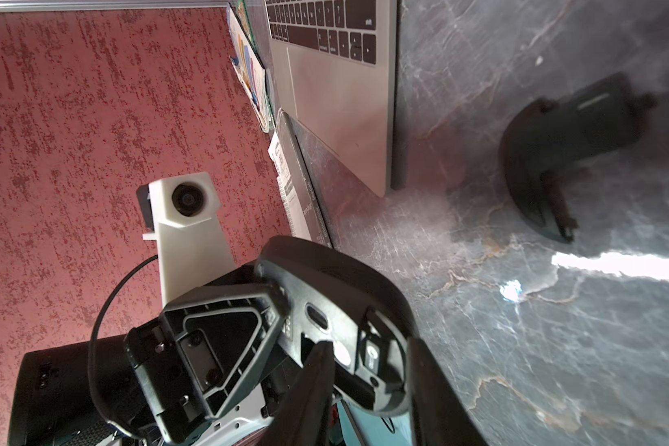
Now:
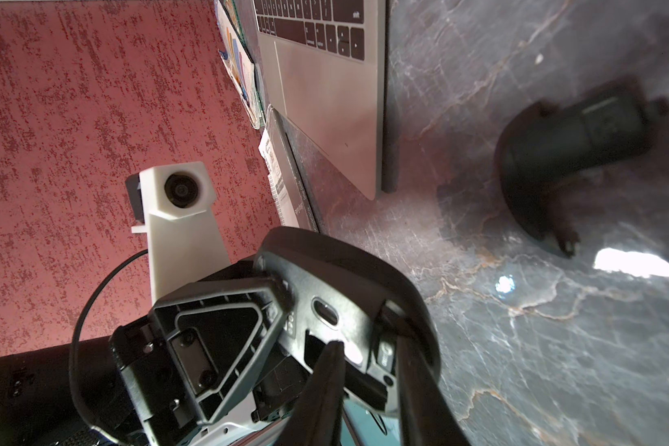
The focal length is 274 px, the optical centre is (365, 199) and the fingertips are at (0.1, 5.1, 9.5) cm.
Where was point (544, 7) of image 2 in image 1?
[543, 14]
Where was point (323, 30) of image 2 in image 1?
[336, 36]
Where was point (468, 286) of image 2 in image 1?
[475, 276]
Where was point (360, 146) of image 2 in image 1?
[370, 146]
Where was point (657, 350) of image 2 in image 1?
[650, 325]
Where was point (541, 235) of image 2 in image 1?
[543, 223]
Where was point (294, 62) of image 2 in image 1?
[306, 67]
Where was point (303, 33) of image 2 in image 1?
[316, 39]
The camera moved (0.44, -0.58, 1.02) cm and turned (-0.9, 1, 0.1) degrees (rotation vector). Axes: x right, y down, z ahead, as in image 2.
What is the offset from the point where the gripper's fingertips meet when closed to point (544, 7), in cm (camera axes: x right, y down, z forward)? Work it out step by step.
Match in image 1: (543, 14)
Lens distortion: small
Corrected for the turn = (543, 14) rotated by (0.9, -1, -0.1) degrees = (538, 9)
Disparity in x = 538 - 544 = -6 px, too small to triangulate
Depth by eye ≈ 8.9 cm
Right of the camera ≈ 5.9 cm
Down from the camera ≈ -5.8 cm
From the fingertips = (right, down, depth) - fingertips = (5.9, -5.8, 8.9) - (0.1, 5.1, 9.5) = (5.8, -10.9, -0.6) cm
Between the fingers? no
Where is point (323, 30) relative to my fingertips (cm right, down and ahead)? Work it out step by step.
Match in image 1: (336, 36)
Lens distortion: small
Corrected for the turn = (336, 36) rotated by (0.9, -1, -0.1) degrees = (331, 30)
Disparity in x = 331 - 323 = 8 px, too small to triangulate
Depth by eye ≈ 20.7 cm
Right of the camera ≈ -3.2 cm
Down from the camera ≈ -11.9 cm
From the fingertips = (right, down, depth) - fingertips = (-3.2, -11.9, 20.7) - (0.1, 5.1, 9.5) = (-3.3, -17.0, 11.2) cm
Between the fingers? no
